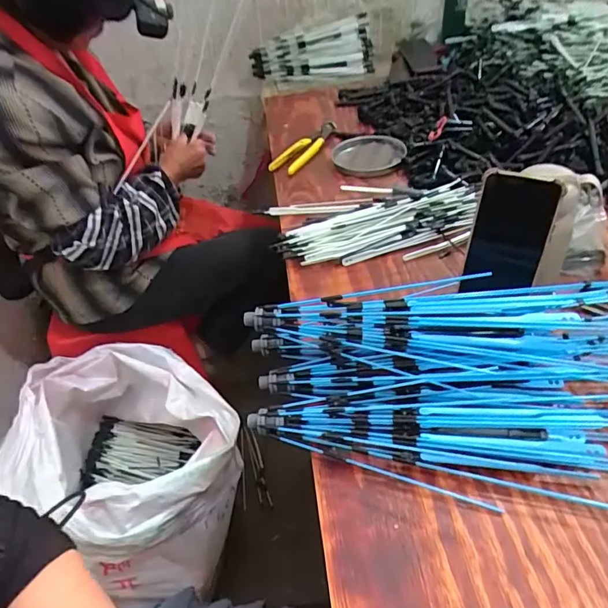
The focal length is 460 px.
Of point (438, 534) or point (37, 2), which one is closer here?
point (438, 534)

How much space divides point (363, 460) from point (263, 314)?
0.534ft

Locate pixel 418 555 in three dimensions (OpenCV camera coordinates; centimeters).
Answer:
(9.0, 19.8, 36.2)

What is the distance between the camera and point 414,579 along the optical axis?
1.146 ft

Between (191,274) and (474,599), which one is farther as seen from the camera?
(191,274)

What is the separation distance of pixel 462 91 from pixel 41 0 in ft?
2.608

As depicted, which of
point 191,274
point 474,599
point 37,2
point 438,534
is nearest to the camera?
point 474,599

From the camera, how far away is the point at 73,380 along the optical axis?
34.17 inches

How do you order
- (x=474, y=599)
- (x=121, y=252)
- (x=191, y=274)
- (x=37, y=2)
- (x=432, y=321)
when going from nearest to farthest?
(x=474, y=599), (x=432, y=321), (x=37, y=2), (x=121, y=252), (x=191, y=274)

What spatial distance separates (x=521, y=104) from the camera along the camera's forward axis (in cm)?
75.8

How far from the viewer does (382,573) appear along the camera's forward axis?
355 mm

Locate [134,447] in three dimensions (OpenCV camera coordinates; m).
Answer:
(-0.358, 0.304, 0.972)

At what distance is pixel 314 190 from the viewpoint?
75.8 centimetres

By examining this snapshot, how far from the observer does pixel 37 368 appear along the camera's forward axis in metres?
0.843

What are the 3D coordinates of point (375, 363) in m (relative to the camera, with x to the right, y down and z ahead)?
(0.070, 0.057, 0.444)

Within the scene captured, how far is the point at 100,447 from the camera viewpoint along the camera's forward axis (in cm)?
96.9

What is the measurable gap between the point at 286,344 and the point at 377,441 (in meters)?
0.142

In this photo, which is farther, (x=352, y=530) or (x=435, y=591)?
(x=352, y=530)

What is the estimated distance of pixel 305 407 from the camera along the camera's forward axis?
0.429 metres

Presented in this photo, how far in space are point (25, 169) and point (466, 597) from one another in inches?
28.11

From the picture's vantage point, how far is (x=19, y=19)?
0.629 m

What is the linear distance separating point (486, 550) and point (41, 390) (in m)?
0.771

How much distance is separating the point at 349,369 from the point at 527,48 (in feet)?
3.205
